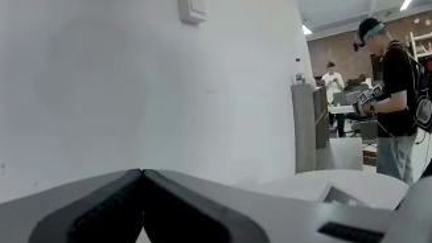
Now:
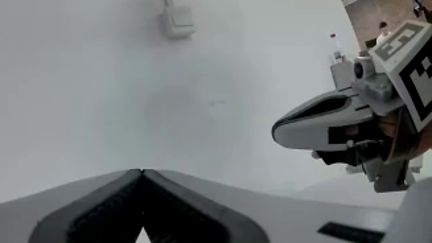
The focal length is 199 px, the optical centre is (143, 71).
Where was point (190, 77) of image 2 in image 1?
[194, 62]
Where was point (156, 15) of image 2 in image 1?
out of view
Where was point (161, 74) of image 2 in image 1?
[172, 52]
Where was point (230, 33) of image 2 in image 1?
[227, 33]
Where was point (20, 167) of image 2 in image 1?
[8, 126]
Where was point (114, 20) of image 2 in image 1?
out of view
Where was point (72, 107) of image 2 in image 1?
[83, 64]
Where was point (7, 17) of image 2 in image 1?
out of view
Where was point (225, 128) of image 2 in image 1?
[215, 117]
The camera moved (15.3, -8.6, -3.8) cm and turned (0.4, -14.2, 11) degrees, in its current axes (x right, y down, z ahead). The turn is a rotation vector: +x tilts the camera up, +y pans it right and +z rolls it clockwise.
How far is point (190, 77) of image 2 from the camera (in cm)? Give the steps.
Same point in image 1: (194, 62)
Lens distortion: small
With the camera's turn undone = (194, 62) rotated by (-0.4, 14.2, -11) degrees = (248, 47)
Shift in x = 248 - 190 = 58 px
Pixels from centre = 248 - 143 = 105 px
Depth = (focal length · move right - pixels from centre · move ahead) / shift = (199 · 15.3 - 105 · (-3.8)) / 58 = (3044.7 - (-399)) / 58 = 3443.7 / 58 = 59.4 cm
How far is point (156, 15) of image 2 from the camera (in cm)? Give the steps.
Same point in image 1: out of view, so can't triangulate
Depth by eye ≈ 60.9 cm
